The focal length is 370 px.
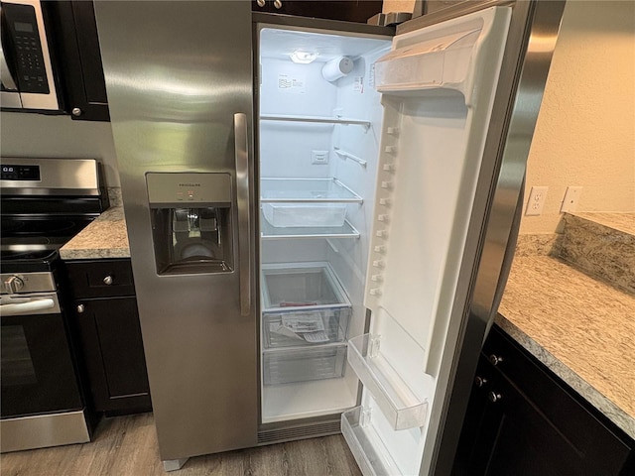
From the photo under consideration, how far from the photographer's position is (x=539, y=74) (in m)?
0.74

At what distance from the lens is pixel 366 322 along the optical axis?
1.57m

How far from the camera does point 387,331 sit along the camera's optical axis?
1409 millimetres

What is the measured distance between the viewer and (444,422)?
40.5 inches

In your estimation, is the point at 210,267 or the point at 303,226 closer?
the point at 210,267

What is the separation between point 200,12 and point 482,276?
3.43ft

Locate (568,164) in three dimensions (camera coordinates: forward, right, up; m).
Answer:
(1.41, 0.97, 0.29)

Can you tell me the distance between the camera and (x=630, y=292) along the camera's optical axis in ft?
4.07

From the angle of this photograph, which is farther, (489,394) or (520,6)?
(489,394)

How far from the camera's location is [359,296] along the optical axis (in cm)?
171

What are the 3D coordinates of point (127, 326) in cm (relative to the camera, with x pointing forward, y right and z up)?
(159, -82, -39)

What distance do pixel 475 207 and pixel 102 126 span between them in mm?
1841

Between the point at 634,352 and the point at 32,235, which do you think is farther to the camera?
the point at 32,235

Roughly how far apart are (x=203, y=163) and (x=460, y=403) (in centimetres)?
106

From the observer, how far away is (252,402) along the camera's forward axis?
5.13 ft

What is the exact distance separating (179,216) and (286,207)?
0.57 m

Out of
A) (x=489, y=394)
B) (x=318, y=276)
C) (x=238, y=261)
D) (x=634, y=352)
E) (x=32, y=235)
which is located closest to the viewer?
(x=634, y=352)

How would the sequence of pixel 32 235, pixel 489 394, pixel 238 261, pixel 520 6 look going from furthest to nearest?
pixel 32 235 → pixel 238 261 → pixel 489 394 → pixel 520 6

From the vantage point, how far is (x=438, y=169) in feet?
3.37

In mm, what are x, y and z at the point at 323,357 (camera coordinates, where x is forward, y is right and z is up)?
(1962, 35, -642)

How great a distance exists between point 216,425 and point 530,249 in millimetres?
1516

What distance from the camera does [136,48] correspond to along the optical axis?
1039 mm

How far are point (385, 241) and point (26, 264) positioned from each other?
133cm
